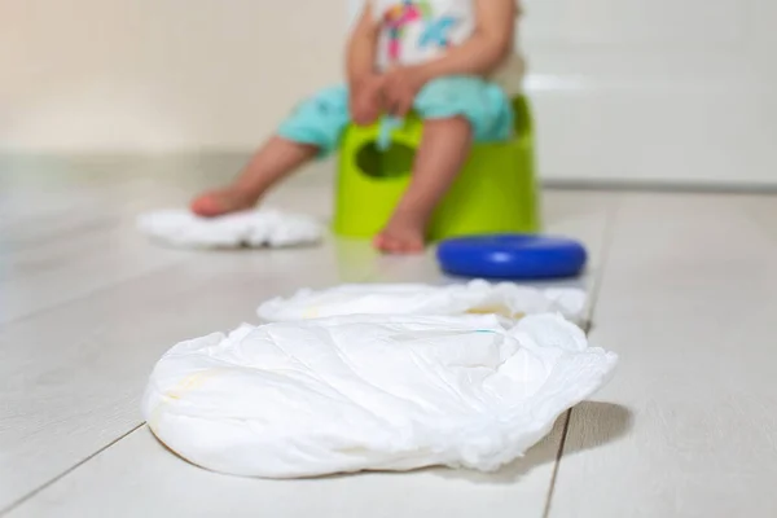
Q1. Quick one: depth of the light blue pants at (429, 105)?
A1. roughly 2.1 m

Q2. Quick one: depth of the green potty at (469, 196)?
A2. roughly 2.1 m

Q3. Quick one: depth of the spot at (324, 134)?
A3. roughly 2.2 m

Q4. Quick one: depth of the spot at (473, 150)?
A4. roughly 2.1 m

